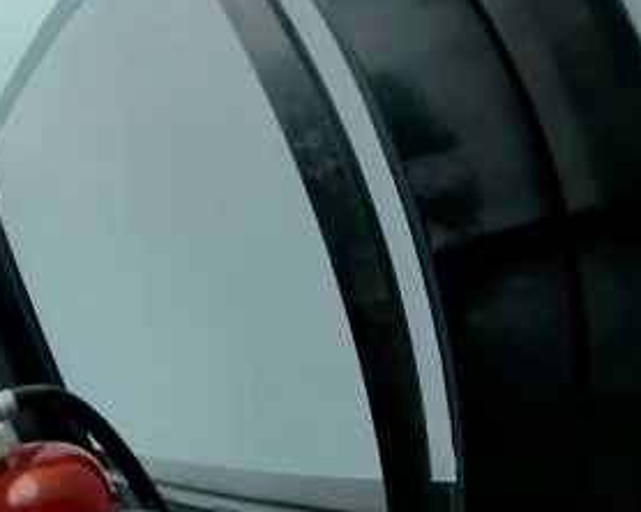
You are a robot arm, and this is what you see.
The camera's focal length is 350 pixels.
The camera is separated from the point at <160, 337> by 38.0 centimetres.
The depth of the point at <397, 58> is 25.3 centimetres.
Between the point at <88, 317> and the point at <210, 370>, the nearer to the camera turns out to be the point at <210, 370>.
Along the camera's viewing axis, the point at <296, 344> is 32.4 centimetres out.
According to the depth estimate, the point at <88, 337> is 42.9 centimetres from the camera.
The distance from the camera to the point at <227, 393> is 35.9 centimetres.
